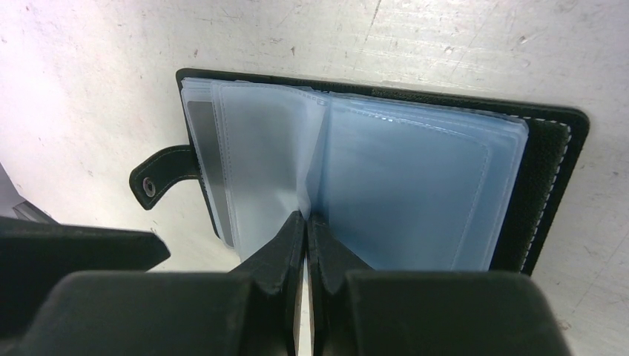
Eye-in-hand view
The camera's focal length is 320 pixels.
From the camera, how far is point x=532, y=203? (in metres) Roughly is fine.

0.09 m

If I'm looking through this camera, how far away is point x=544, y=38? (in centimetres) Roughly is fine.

8 cm

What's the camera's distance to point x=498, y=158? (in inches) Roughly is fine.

4 in

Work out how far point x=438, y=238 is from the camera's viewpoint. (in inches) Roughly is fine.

4 in

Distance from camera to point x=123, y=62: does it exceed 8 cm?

yes

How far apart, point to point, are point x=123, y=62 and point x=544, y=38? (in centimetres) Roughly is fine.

20 cm

